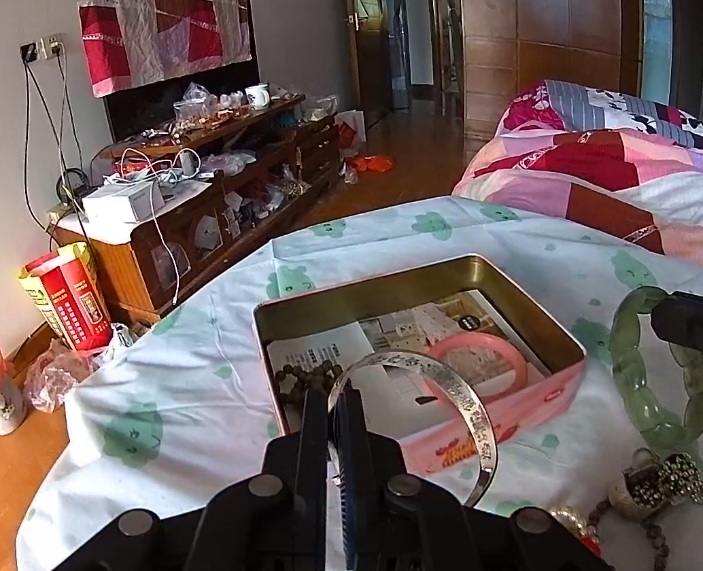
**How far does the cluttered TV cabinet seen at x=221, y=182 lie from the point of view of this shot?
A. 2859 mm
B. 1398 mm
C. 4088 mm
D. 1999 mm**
B

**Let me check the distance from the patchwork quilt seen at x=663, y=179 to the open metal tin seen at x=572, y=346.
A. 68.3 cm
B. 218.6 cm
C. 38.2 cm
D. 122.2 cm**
A

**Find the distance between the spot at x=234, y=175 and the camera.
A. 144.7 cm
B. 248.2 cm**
A

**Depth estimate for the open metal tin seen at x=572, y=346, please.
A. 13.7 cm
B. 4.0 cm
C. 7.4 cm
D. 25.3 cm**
D

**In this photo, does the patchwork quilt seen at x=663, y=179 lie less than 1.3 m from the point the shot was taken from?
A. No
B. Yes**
B

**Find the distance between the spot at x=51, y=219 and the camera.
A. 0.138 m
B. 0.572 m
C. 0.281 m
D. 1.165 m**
D

